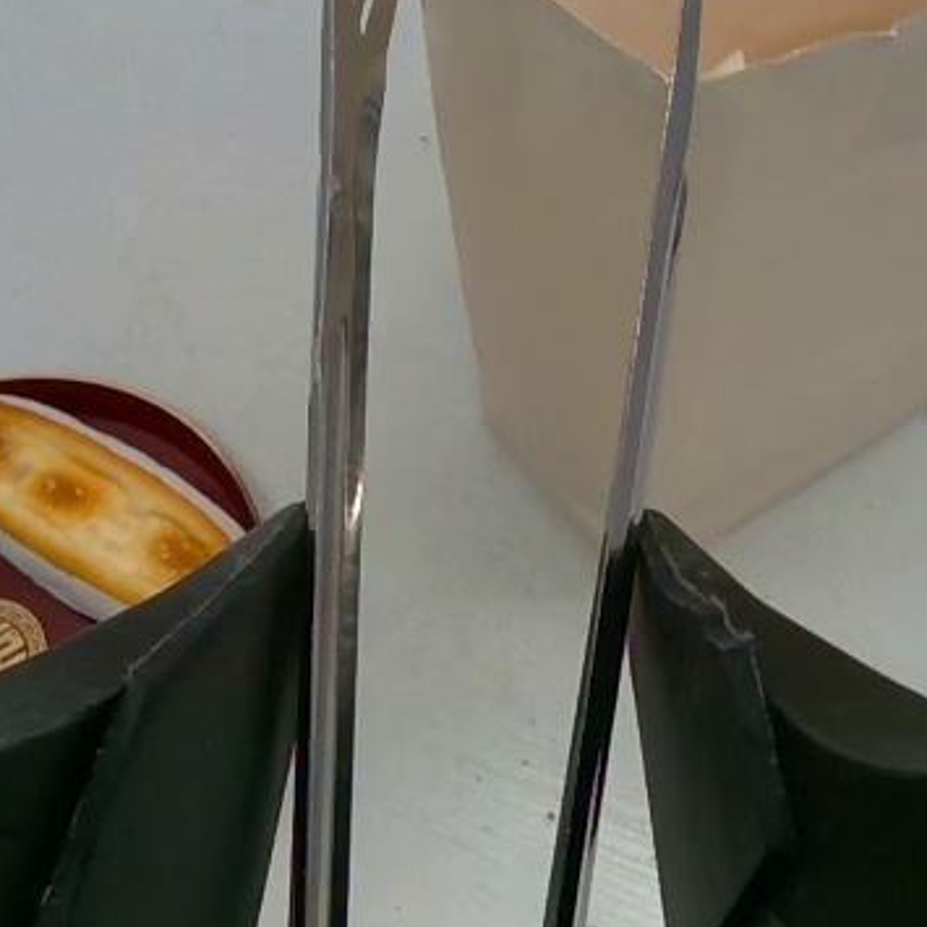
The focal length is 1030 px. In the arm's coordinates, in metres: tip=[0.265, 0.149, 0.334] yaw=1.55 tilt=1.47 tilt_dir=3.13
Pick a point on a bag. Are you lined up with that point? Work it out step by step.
Bag: pixel (860, 233)
Where the gripper would land if lowered vertically: (574, 887)
Error right in the image: about 0.095 m
Error up in the image: about 0.136 m
Image right, in the arm's axes = (cos(yaw), sin(yaw)) = (cos(1.55), sin(1.55)) = (0.021, 1.000)
Image up, in the arm's axes = (-sin(yaw), cos(yaw)) = (-1.000, 0.021)
Move = error right * image right + error up * image up = 0.095 * (0.021, 1.000) + 0.136 * (-1.000, 0.021) = (-0.134, 0.098) m
Target = tip + move = (0.265, 0.149) + (-0.134, 0.098) = (0.131, 0.247) m
Length of the move = sqrt((-0.134)^2 + 0.098^2) = 0.166 m
Lined up (within 0.02 m)? 0.166 >= 0.02, so no
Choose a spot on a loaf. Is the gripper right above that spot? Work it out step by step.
Loaf: pixel (92, 520)
Where the gripper would land if lowered vertically: (574, 887)
Error right in the image: about -0.211 m
Error up in the image: about 0.147 m
Image right, in the arm's axes = (cos(yaw), sin(yaw)) = (cos(1.55), sin(1.55)) = (0.021, 1.000)
Image up, in the arm's axes = (-sin(yaw), cos(yaw)) = (-1.000, 0.021)
Move = error right * image right + error up * image up = -0.211 * (0.021, 1.000) + 0.147 * (-1.000, 0.021) = (-0.151, -0.208) m
Target = tip + move = (0.265, 0.149) + (-0.151, -0.208) = (0.114, -0.059) m
Length of the move = sqrt((-0.151)^2 + (-0.208)^2) = 0.257 m
Lined up (within 0.02 m)? 0.257 >= 0.02, so no
